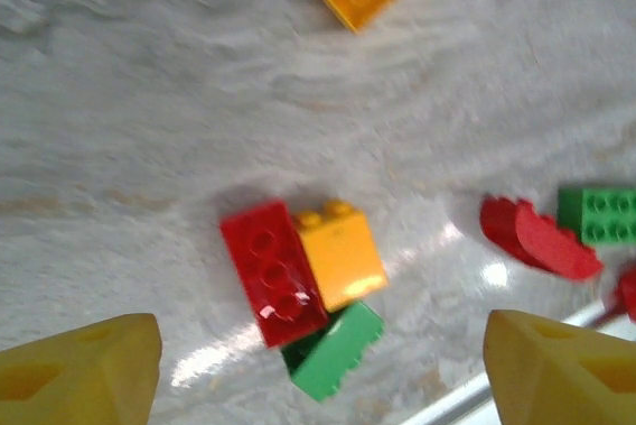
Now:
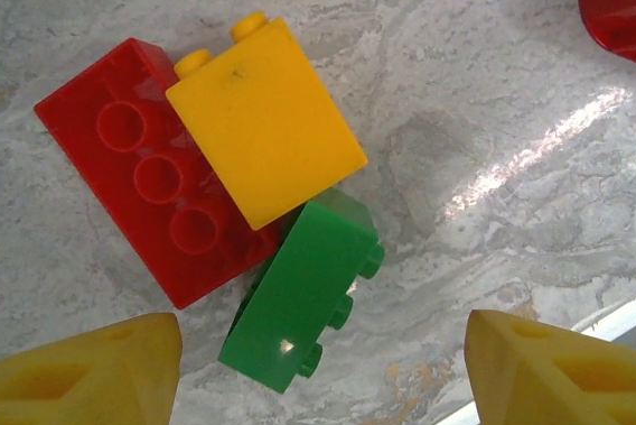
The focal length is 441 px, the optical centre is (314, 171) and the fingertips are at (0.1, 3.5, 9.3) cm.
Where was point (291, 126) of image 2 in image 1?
[358, 263]
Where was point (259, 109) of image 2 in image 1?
[344, 252]
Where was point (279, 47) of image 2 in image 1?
[360, 225]
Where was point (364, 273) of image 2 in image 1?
[371, 340]
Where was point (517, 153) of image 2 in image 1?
[442, 284]
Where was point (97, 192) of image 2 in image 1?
[240, 276]
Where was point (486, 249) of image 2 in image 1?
[420, 334]
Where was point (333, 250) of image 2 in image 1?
[362, 327]
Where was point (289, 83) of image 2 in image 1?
[361, 242]
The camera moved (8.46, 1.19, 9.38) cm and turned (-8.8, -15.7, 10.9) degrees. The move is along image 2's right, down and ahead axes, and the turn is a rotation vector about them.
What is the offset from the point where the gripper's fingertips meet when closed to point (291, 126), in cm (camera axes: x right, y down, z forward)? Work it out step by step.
In image 1: (358, 263)
Lens distortion: small
With the camera's turn undone = (358, 263) rotated by (8.8, 15.7, -10.9) degrees = (496, 176)
Parallax in x = 496 - 291 = 205 px
Pixels from centre = 496 - 314 = 182 px
Depth = (focal length * move right - pixels from centre * move ahead) / parallax = (441 * 8.46 - 182 * 9.38) / 205 = (3730.86 - 1707.16) / 205 = 2023.7 / 205 = 9.9 cm
Right of the camera = (x - centre x) * depth / focal length = (291 - 314) * 9.9 / 441 = -0.5 cm
Down from the camera = (y - centre y) * depth / focal length = (126 - 171) * 9.9 / 441 = -1.0 cm
Offset = (right, down, depth) - fingertips = (-0.5, -1.0, 9.9) - (0.1, 3.5, 9.3) = (-0.6, -4.5, 0.6) cm
Is that point where the fingertips would close? no
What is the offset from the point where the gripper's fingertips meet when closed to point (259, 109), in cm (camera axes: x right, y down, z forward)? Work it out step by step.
In image 1: (344, 252)
Lens distortion: small
With the camera's turn undone = (344, 252) rotated by (8.8, 15.7, -10.9) degrees = (478, 167)
Parallax in x = 478 - 259 = 219 px
Pixels from centre = 478 - 314 = 164 px
Depth = (focal length * move right - pixels from centre * move ahead) / parallax = (441 * 8.46 - 164 * 9.38) / 219 = (3730.86 - 1538.32) / 219 = 2192.54 / 219 = 10.0 cm
Right of the camera = (x - centre x) * depth / focal length = (259 - 314) * 10.0 / 441 = -1.2 cm
Down from the camera = (y - centre y) * depth / focal length = (109 - 171) * 10.0 / 441 = -1.4 cm
Offset = (right, down, depth) - fingertips = (-1.2, -1.4, 10.0) - (0.1, 3.5, 9.3) = (-1.3, -4.9, 0.7) cm
Is that point where the fingertips would close? no
